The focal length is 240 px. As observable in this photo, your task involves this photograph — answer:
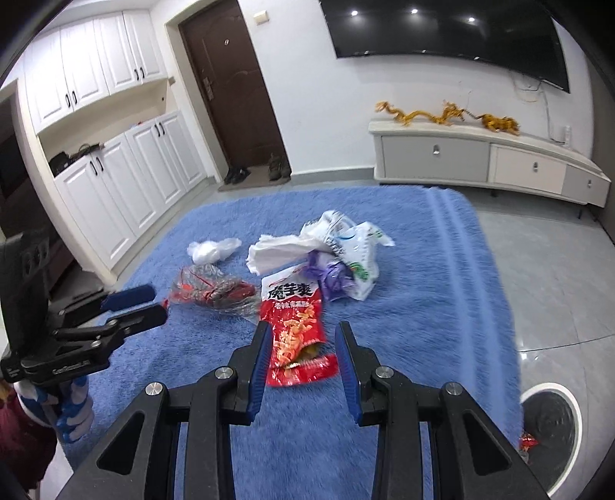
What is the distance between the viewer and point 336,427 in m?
0.144

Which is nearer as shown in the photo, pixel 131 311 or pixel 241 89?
pixel 131 311

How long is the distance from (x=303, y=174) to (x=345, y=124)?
0.468 metres

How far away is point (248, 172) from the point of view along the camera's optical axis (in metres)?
2.090

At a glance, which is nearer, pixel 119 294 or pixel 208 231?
pixel 119 294

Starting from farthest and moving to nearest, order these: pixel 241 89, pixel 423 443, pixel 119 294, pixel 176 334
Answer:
pixel 241 89, pixel 176 334, pixel 119 294, pixel 423 443

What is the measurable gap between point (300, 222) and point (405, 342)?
0.233 metres

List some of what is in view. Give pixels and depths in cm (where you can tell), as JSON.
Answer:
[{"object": "brown door", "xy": [231, 85], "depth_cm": 165.8}, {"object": "white-rimmed bin", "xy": [550, 423]}, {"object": "crumpled clear plastic bag", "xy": [213, 248]}, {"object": "red snack bag", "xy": [296, 327], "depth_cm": 20.2}]

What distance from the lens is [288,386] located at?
17.7cm

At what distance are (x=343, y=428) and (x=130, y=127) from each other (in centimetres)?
246.9

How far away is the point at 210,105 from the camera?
185.4 cm

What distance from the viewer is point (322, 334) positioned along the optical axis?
19.4cm

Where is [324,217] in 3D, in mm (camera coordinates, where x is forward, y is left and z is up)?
(245, -22, 54)

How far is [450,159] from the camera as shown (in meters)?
0.915

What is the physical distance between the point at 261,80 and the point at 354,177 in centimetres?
127.6

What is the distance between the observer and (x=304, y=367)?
0.171 metres

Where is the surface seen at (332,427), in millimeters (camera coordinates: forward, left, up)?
(145, -21, -117)

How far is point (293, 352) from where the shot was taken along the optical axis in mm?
183
